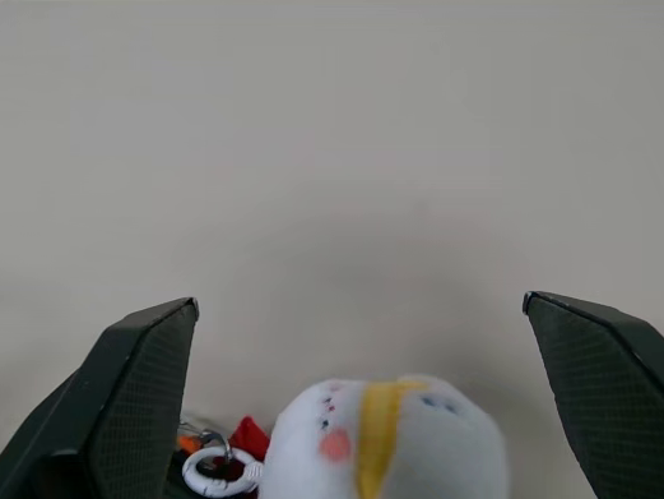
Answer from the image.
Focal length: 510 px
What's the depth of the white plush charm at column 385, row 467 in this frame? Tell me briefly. About 0.111 m.
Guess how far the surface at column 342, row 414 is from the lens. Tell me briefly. 0.123 m from the camera.
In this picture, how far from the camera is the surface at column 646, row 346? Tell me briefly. Around 0.075 m.
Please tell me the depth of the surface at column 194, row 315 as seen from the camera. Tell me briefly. It's 0.110 m away.
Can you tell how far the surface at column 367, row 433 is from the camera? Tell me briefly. The camera is 0.117 m from the surface at column 367, row 433.
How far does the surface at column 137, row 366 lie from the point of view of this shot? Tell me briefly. It's roughly 0.071 m from the lens.
